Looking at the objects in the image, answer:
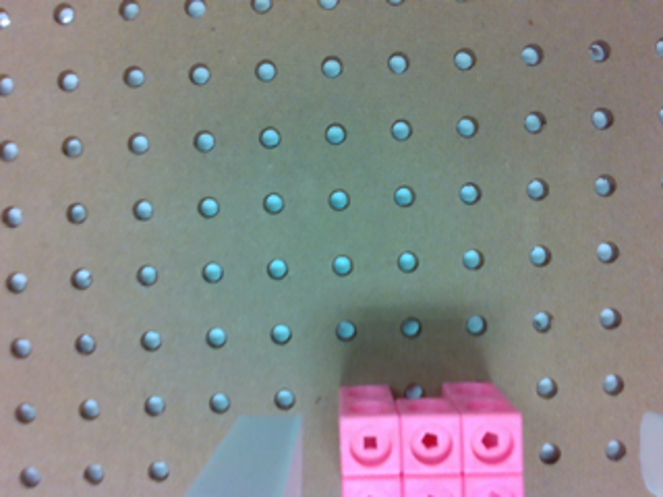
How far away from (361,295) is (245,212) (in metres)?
0.055

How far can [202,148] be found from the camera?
247 mm

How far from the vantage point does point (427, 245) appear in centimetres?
24.4

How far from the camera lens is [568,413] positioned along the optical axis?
0.806 ft

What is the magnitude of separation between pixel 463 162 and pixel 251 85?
0.282ft

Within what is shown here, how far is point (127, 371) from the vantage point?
24.8 cm

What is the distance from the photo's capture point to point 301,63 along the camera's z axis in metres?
0.243

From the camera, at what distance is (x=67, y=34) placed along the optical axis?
24.5cm

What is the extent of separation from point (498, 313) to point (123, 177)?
15.3cm

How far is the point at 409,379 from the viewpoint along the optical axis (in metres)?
0.246

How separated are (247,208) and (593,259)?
13.4cm

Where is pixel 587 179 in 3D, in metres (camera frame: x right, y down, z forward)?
(0.097, -0.026, 0.243)

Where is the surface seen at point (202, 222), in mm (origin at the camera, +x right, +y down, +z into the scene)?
(-51, -10, 245)

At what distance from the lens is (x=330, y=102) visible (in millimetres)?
243

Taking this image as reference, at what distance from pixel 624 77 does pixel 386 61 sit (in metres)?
0.090

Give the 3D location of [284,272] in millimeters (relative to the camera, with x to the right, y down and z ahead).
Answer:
(-19, 10, 247)

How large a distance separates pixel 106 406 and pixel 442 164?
0.525 ft

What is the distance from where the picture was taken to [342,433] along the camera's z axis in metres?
0.207
